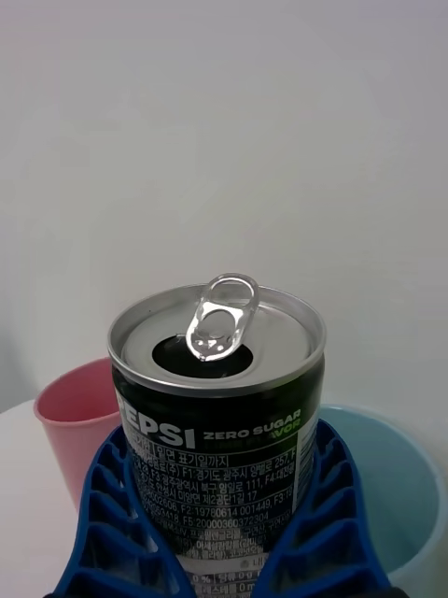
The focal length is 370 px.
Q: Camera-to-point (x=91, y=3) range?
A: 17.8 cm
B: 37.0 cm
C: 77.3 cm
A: B
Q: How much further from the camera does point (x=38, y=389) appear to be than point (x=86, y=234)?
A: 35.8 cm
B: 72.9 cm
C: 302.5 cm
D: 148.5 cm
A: A
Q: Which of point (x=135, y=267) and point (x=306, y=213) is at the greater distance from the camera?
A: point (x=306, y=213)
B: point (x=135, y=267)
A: B
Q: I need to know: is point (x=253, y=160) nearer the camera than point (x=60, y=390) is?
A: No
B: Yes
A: B
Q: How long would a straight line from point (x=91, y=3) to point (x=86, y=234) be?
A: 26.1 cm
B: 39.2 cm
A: A
